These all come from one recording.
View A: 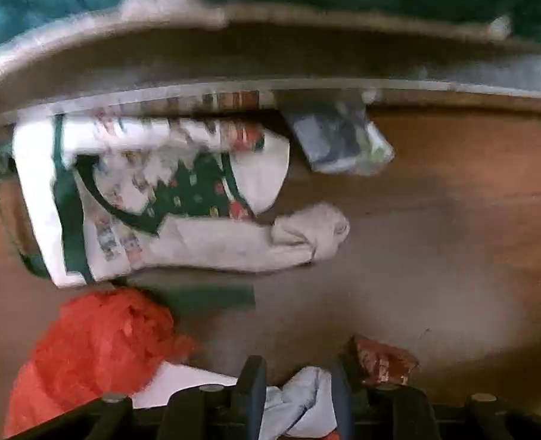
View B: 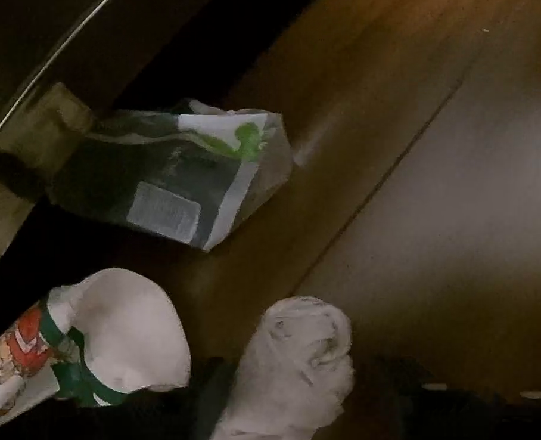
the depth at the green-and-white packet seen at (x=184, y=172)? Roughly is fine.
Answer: About 177 millimetres.
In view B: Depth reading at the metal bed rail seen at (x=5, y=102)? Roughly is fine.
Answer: About 100 millimetres.
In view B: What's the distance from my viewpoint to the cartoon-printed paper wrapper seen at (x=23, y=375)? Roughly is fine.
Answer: About 131 millimetres.
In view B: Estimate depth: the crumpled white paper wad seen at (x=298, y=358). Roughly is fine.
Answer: About 139 millimetres.
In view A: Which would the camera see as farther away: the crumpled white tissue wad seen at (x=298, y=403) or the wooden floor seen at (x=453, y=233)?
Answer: The wooden floor.
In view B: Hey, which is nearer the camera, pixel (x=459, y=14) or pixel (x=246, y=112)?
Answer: Pixel (x=246, y=112).
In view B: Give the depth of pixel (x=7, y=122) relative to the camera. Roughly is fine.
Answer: About 103 millimetres.
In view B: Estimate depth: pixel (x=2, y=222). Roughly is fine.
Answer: About 122 millimetres.
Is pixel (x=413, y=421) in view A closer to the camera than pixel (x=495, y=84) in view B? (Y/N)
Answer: Y.
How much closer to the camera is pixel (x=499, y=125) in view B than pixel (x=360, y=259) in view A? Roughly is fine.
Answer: 182 millimetres.
